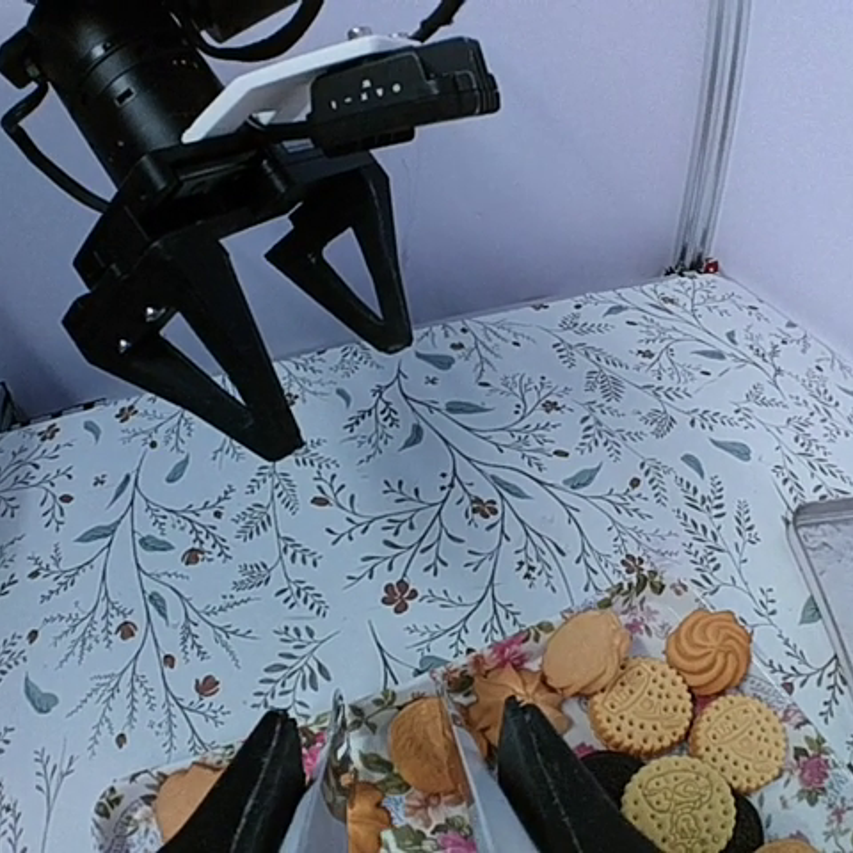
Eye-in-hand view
Would a small pan to the left move the golden cookie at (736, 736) closer to the edge of the picture? Answer: yes
Moving the golden cookie the greatest distance sideways to touch a side border, which border, left or right, would it touch? Answer: left
